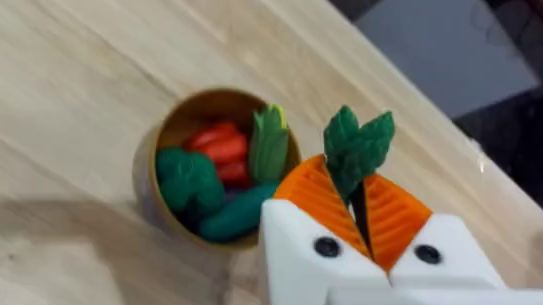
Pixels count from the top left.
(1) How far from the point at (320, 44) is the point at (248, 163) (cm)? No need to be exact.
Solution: about 27 cm
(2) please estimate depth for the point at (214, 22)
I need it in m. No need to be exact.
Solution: about 0.45 m
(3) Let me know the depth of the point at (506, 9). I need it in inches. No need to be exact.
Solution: about 54 in
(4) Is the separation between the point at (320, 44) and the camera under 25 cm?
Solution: nope
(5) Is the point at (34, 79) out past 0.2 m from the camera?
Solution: yep
